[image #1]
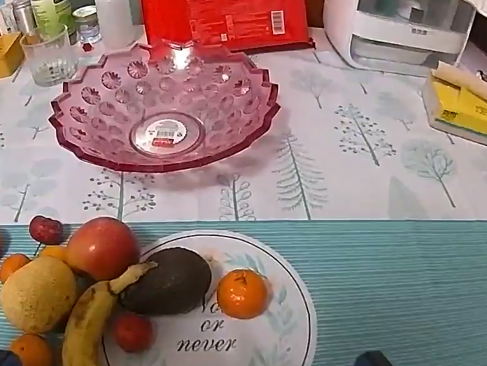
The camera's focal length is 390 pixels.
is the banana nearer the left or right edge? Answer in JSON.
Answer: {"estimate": "left"}
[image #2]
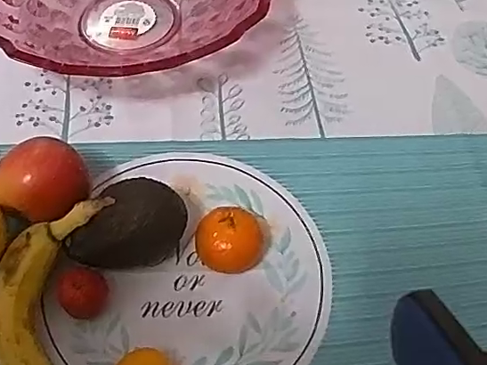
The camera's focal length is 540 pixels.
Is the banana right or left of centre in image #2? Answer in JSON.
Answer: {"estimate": "left"}
